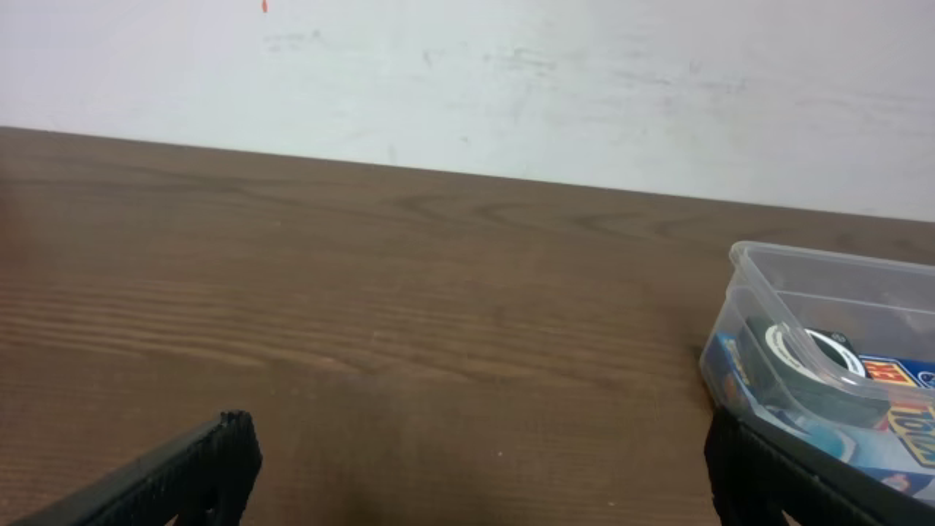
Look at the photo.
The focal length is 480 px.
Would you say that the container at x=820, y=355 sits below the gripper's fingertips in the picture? no
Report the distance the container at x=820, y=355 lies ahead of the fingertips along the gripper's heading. 12.4 cm
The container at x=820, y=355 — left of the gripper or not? no
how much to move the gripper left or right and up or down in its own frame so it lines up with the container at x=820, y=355 right 17.8 cm, down 7.5 cm
